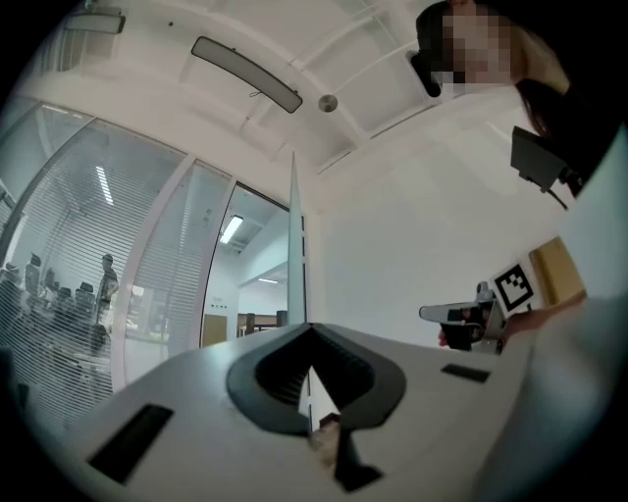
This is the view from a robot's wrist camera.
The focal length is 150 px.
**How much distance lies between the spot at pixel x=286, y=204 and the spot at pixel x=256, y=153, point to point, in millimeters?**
791

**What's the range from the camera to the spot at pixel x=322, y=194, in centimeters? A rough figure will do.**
230

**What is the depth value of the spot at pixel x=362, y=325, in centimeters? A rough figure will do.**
123

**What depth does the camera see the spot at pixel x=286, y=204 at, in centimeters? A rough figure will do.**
168

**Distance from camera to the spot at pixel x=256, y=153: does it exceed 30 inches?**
Yes.

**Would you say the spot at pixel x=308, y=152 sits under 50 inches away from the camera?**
No.

